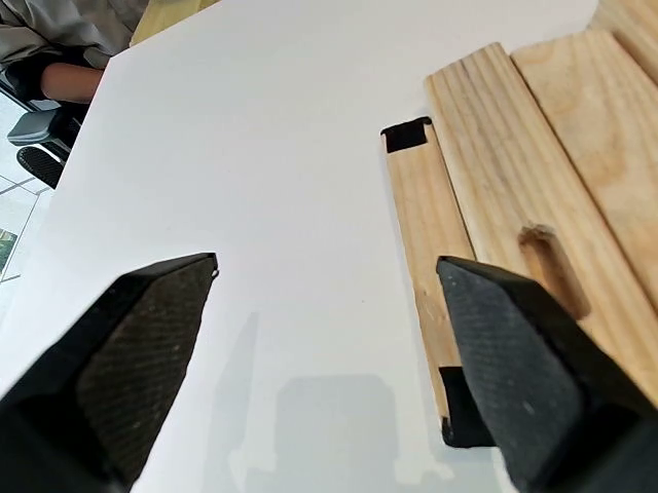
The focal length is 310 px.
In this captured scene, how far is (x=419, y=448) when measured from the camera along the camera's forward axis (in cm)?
10.5

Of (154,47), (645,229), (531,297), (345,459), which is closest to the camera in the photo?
(531,297)

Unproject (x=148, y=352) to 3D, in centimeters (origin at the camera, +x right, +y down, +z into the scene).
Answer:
(-3.7, 2.1, 6.5)

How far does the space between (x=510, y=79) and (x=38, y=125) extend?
3.134 ft

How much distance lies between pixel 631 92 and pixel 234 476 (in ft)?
0.664

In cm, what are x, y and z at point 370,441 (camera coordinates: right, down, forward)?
(1.5, 6.6, 11.0)

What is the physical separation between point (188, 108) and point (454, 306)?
25.5 cm

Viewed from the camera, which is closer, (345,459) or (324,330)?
(345,459)

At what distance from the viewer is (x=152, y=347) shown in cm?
6.7

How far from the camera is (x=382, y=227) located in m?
0.146

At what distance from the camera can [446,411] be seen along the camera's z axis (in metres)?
0.098

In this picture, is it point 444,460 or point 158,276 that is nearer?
point 158,276

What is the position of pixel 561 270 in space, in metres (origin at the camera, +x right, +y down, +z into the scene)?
(0.071, 0.005, 0.094)

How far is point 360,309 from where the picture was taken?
13.2cm

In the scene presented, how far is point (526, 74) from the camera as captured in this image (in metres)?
0.128

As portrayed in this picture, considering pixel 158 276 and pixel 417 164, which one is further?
pixel 417 164

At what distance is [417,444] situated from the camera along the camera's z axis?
105mm

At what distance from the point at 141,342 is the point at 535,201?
12.0 cm

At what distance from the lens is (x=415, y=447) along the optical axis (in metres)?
0.105

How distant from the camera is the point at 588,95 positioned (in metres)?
0.114

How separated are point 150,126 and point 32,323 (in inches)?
6.59

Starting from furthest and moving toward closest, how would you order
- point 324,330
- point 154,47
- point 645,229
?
1. point 154,47
2. point 324,330
3. point 645,229
